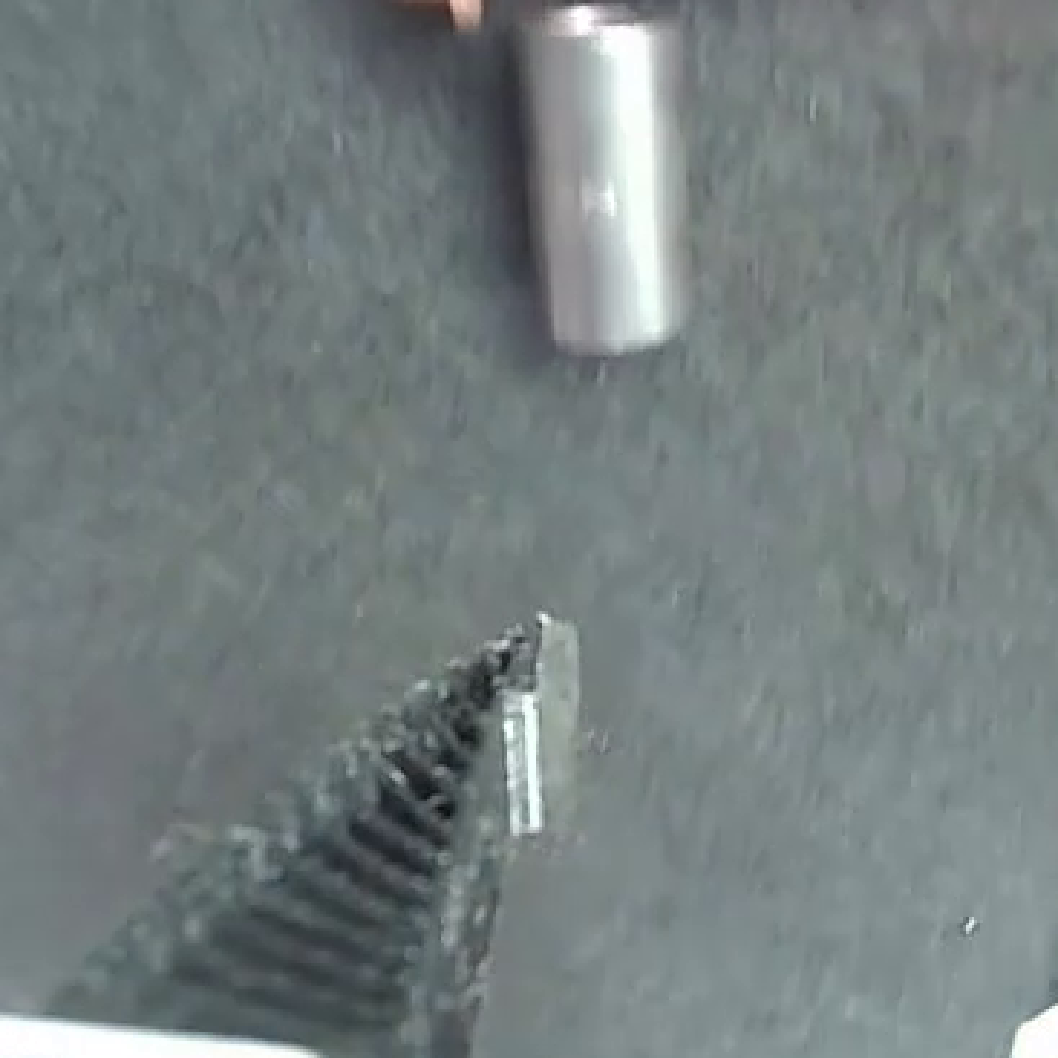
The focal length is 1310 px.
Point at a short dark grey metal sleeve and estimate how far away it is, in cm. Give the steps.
Pixel: (598, 67)
Opposite edges: (596, 8), (619, 353)
Apparent span = √((619 − 596)² + (353 − 8)²) = 346 px
Actual span ≈ 3.8 cm
Depth = focal length × actual span / apparent span = 1310 × 3.8 / 346 = 14.4 cm
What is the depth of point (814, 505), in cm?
18.1
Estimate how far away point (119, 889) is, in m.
0.208
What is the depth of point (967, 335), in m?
0.169
